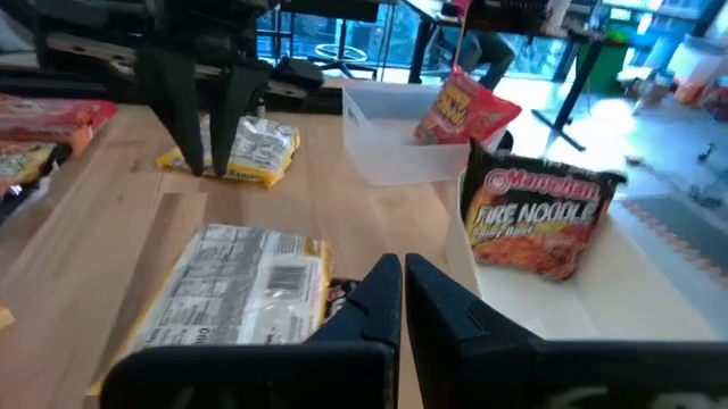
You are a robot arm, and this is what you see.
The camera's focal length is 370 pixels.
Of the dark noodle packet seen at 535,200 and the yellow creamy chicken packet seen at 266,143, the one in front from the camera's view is the dark noodle packet.
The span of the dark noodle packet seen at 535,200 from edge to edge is 0.12m.
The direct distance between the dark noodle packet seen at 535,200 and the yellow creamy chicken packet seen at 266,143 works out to 0.30m.
